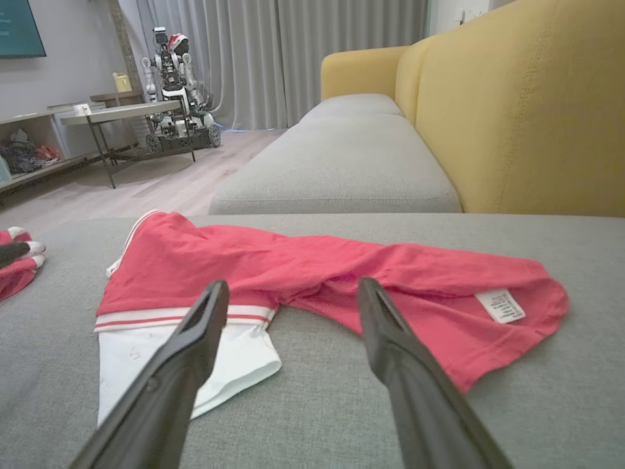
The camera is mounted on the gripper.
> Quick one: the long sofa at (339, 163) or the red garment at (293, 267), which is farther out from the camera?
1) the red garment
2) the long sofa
2) the long sofa
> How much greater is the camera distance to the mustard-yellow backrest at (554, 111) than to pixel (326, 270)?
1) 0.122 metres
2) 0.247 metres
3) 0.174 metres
2) 0.247 metres
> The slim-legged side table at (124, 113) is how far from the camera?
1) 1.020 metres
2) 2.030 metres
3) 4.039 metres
2) 2.030 metres
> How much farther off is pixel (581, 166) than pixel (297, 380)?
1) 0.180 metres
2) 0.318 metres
2) 0.318 metres
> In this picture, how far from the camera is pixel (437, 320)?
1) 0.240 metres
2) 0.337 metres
1) 0.240 metres
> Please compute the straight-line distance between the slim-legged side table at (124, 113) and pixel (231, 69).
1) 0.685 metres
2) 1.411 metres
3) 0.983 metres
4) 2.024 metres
4) 2.024 metres
